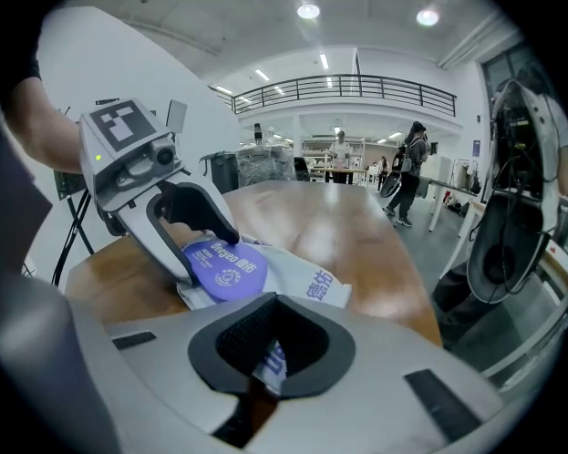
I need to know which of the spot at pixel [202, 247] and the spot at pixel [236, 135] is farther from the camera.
spot at pixel [236, 135]
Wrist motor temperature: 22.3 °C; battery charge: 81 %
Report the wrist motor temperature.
22.3 °C
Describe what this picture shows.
A fisheye view shows a gripper in the foreground and another held gripper device by a purple and white item on a brown table, with people standing in a large white room behind.
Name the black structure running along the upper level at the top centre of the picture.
It is a black railing along a balcony or upper walkway.
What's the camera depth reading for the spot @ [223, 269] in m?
0.126
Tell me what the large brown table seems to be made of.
The brown table seems to be made of wood, or at least has a wood-look surface.
